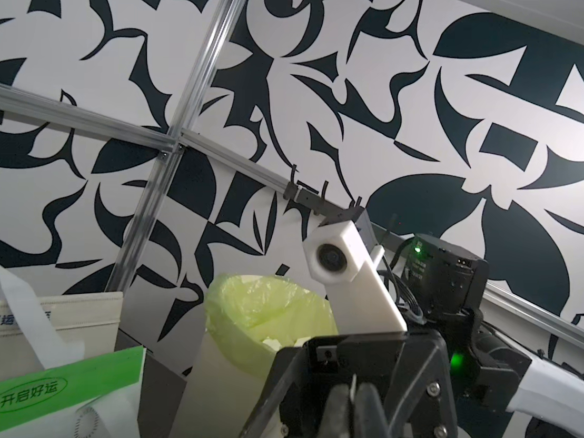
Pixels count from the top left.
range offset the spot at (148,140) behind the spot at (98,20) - 18.7 centimeters.
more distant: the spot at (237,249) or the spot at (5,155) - The spot at (237,249).
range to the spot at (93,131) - 70.2 centimeters.
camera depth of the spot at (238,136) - 85.8 centimeters.
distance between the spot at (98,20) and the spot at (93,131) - 17.8 centimeters.
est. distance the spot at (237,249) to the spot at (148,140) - 29.4 centimeters.
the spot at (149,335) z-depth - 94.8 centimeters.
